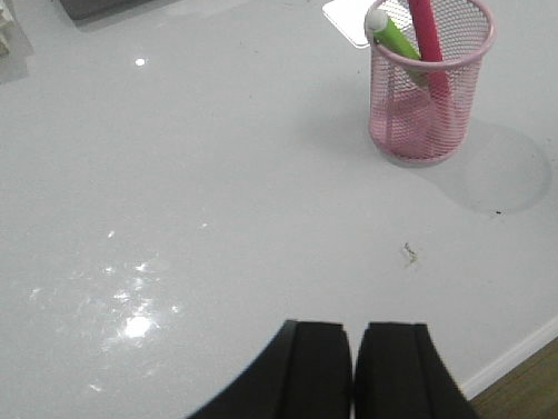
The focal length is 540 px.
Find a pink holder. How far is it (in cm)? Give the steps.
Position in the image: (420, 99)
Edges: (371, 78), (477, 78)
Size in pixels = 477 - 371 = 106 px
Actual size: about 7.3 cm
Distance = focal length * actual size / size in pixels = 540 * 7.3 / 106 = 37.2 cm
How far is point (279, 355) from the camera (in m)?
0.098
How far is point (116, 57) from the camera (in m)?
0.502
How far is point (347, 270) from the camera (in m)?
0.379
